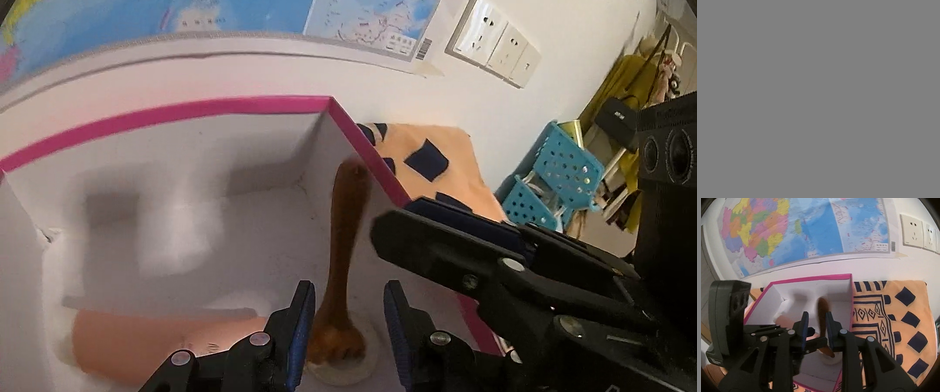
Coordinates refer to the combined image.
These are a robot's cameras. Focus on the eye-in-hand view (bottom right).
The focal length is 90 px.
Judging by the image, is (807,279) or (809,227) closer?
(809,227)

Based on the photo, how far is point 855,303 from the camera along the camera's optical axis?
0.27 metres

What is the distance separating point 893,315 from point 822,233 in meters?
0.30

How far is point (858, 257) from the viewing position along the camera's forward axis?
0.22 meters

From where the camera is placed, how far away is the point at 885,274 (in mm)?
213

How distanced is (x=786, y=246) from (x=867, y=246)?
23.9 centimetres

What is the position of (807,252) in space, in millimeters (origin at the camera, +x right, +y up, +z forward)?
(-29, 117, 254)

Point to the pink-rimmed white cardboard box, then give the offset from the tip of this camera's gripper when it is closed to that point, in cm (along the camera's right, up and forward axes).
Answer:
(804, 279), offset (-3.8, 7.2, 13.3)

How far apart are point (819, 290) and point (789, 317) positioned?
0.14 meters

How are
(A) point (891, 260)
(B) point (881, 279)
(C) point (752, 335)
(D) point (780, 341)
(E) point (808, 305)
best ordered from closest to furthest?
(D) point (780, 341) < (C) point (752, 335) < (A) point (891, 260) < (B) point (881, 279) < (E) point (808, 305)

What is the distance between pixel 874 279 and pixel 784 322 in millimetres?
302

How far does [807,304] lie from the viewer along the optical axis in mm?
327

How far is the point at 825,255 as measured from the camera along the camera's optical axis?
0.803ft

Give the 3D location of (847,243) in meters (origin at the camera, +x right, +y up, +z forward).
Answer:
(0.076, 0.123, 0.201)

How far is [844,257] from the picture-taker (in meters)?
0.23

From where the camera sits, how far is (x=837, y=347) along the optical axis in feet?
0.22

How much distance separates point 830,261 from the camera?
9.96 inches

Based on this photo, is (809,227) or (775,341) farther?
(809,227)
